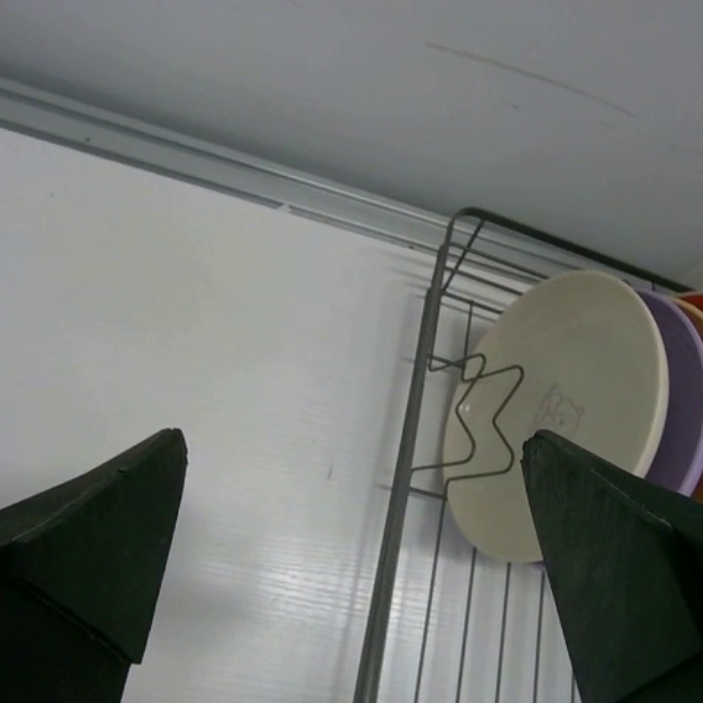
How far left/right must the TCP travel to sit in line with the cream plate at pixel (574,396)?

5.4 in to the right

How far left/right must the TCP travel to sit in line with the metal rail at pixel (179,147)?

6.0 in to the left

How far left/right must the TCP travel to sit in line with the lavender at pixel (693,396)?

7.2 in to the right

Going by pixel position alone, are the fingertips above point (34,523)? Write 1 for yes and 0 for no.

1

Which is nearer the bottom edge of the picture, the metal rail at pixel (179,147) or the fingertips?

the fingertips

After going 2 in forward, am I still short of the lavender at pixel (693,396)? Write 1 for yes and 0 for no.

1

